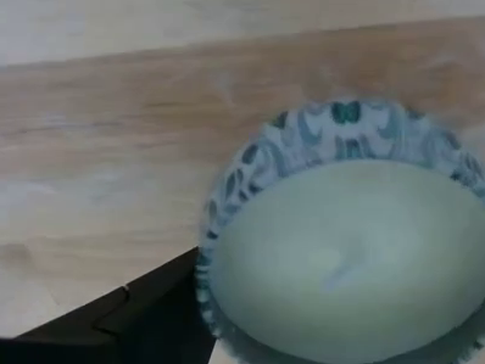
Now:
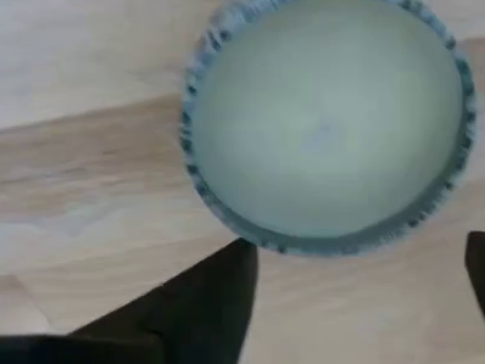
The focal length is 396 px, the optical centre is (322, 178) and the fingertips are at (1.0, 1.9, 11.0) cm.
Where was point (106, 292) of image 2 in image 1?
[118, 274]
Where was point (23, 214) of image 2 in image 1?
[41, 172]
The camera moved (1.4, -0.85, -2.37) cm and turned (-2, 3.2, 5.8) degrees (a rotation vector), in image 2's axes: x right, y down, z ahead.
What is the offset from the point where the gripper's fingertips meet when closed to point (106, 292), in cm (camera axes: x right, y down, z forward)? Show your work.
Match in image 1: (118, 274)
Lens distortion: small
Without the rotation = (118, 274) rotated by (2, -3.2, -5.8) degrees = (102, 284)
Shift in y = 284 - 292 = -8 px, too small to triangulate
Estimated depth: about 14.0 cm
Right of the camera = (x - centre x) * depth / focal length = (106 - 322) * 14.0 / 396 = -7.6 cm
Down from the camera = (y - centre y) * depth / focal length = (292 - 178) * 14.0 / 396 = 4.0 cm
From the fingertips = (right, down, depth) - fingertips = (-7.6, 4.0, 14.0) - (1.0, 1.9, 11.0) = (-8.6, 2.1, 3.0) cm
Would closing now pinch that exact spot? no
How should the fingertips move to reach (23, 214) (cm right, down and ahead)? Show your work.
Match in image 1: (41, 172)
Lens distortion: small
Without the rotation = (41, 172) rotated by (2, -3.2, -5.8) degrees = (7, 188)
Shift in y = 188 - 214 = -26 px
Pixels from centre = 188 - 178 = 10 px
Depth = (focal length * move down - pixels from centre * move ahead) / shift = (396 * (-0.85) - 10 * (-2.37)) / (-26) = (-336.6 - (-23.7)) / (-26) = -312.9 / (-26) = 12.0 cm
Right of the camera = (x - centre x) * depth / focal length = (23 - 322) * 12.0 / 396 = -9.1 cm
Down from the camera = (y - centre y) * depth / focal length = (214 - 178) * 12.0 / 396 = 1.1 cm
From the fingertips = (right, down, depth) - fingertips = (-9.1, 1.1, 12.0) - (1.0, 1.9, 11.0) = (-10.1, -0.8, 1.0) cm
Would closing now pinch that exact spot? no
